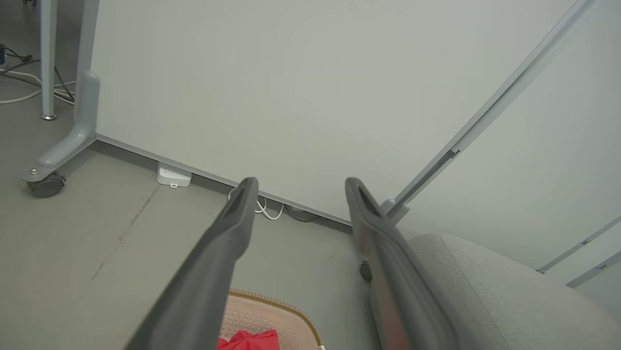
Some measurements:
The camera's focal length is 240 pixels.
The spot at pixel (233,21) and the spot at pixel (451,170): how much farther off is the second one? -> 30.9 cm
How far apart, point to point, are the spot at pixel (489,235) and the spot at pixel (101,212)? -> 143.8 cm
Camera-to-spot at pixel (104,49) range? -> 51.1 cm
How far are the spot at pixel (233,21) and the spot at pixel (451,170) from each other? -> 80.3 cm
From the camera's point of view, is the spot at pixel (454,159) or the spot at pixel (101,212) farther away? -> The spot at pixel (454,159)
